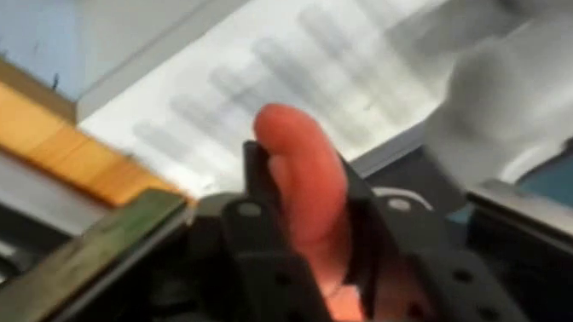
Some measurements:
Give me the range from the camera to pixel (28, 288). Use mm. 98 mm
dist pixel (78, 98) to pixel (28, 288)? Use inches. 5.5 in
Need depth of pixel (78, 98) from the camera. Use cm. 22.6 cm
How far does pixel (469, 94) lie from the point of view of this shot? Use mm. 194 mm
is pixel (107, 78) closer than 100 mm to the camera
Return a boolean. false
